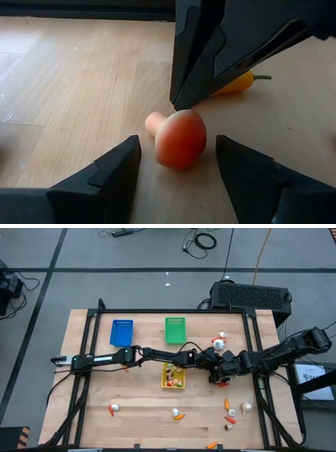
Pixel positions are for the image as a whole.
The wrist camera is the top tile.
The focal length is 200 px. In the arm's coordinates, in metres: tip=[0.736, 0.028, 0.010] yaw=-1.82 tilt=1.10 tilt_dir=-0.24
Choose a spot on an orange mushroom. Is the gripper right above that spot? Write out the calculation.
Orange mushroom: at (178, 138)
Going straight down, the gripper lands at: (178, 149)
Gap right in the image: about -0.003 m
Gap up in the image: about -0.010 m (as if seen from straight overhead; perspective puts the point's pixel above the landing spot)
Image right, in the arm's axes = (cos(yaw), sin(yaw)) = (cos(-1.82), sin(-1.82)) = (-0.247, -0.969)
Image up, in the arm's axes = (-sin(yaw), cos(yaw)) = (0.969, -0.247)
Move = gap right * image right + gap up * image up = -0.003 * (-0.247, -0.969) + (-0.010) * (0.969, -0.247) = (-0.009, 0.005) m
Goal = tip + move = (0.736, 0.028) + (-0.009, 0.005) = (0.727, 0.033) m
Distance to move = sqrt((-0.009)^2 + 0.005^2) = 0.010 m
Lined up (within 0.02 m)? 0.010 < 0.02, so yes
